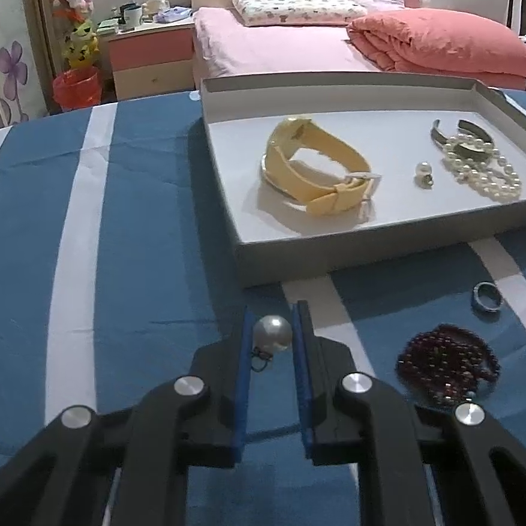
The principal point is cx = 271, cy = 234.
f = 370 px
Relative to the camera, where is the large grey pearl? Axes are x right, y down, z forward; units are centimetres. Answer: (0.0, 3.4, 11.1)
What would the coordinates of the yellow watch be in the camera's reference frame (x right, y down, z forward), in centimetres? Answer: (1.3, -6.1, 24.8)
